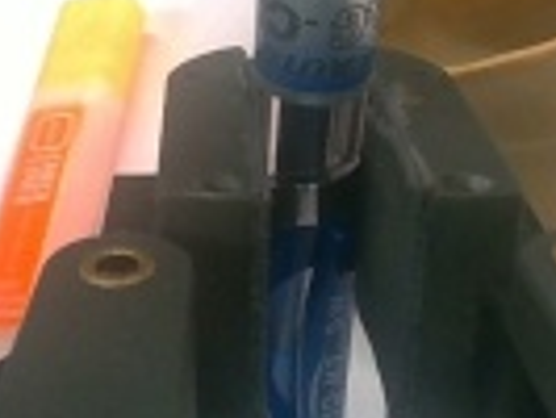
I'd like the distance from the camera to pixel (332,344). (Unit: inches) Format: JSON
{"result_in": 4.0}
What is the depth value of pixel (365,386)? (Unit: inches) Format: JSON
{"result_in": 7.4}
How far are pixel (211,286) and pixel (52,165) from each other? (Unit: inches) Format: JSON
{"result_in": 6.4}
